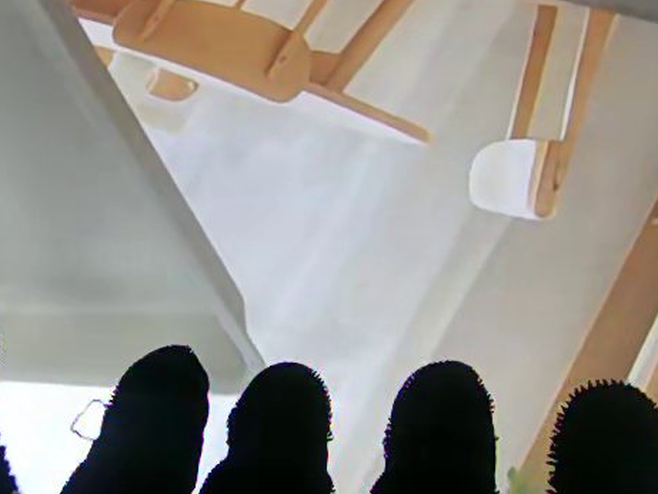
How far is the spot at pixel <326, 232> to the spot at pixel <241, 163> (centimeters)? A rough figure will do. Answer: approx. 8 cm
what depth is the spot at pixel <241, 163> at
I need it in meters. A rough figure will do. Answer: approx. 0.51 m
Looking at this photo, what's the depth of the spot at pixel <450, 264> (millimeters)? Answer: approx. 450 mm
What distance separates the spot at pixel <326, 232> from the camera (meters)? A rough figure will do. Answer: approx. 0.48 m
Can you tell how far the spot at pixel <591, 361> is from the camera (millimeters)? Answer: approx. 413 mm
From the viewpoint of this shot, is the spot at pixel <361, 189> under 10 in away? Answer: no
